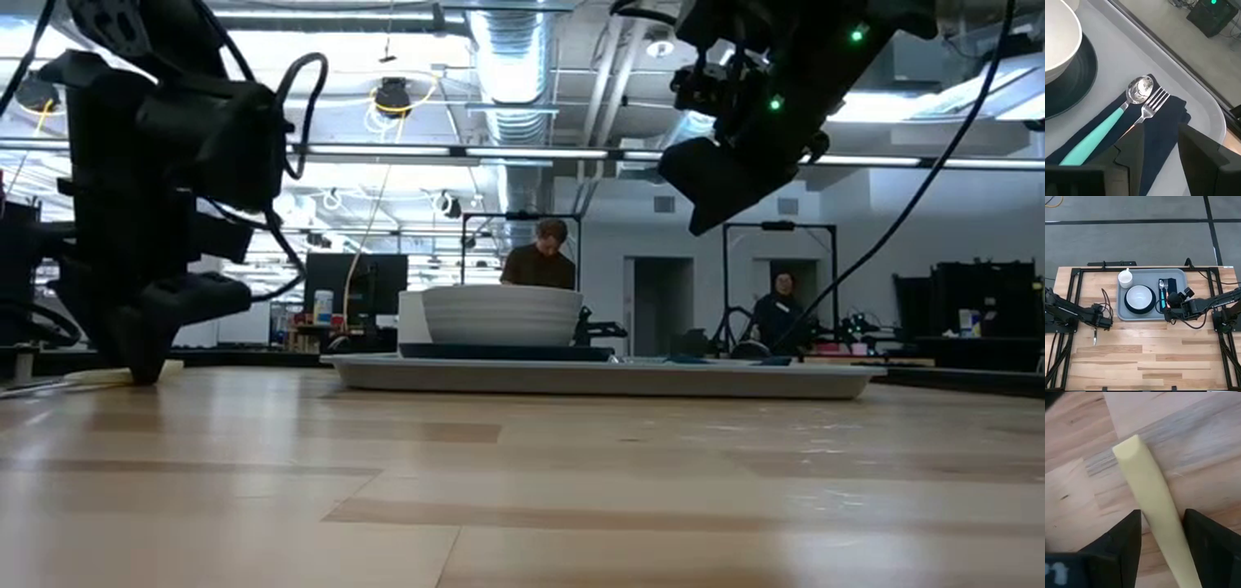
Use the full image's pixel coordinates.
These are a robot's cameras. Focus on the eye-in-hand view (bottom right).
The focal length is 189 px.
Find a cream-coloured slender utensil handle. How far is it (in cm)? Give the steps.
Location: (1150, 489)
Edge pixels: (1147, 521), (1175, 507)
Size in the image = sqrt((1175 - 1147)^2 + (521 - 507)^2) = 31 px
Physical size ≈ 1.8 cm
Depth = focal length * physical size / size in the image = 189 * 1.8 / 31 = 11.0 cm
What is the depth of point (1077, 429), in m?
0.123
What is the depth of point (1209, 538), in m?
0.075
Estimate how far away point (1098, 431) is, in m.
0.119
